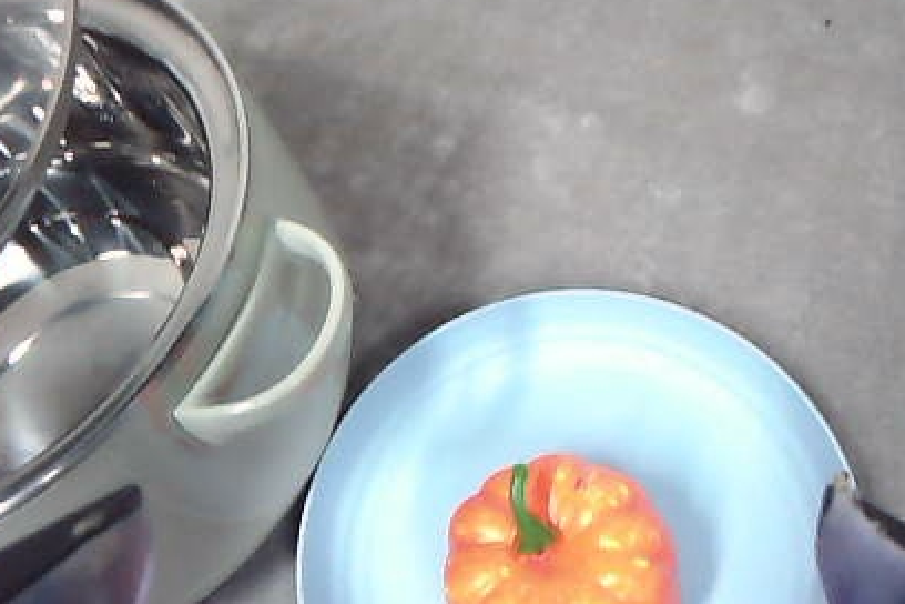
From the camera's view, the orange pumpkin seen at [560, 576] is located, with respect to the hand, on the right.
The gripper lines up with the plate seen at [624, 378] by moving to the right.
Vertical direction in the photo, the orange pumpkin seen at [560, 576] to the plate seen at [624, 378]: up.
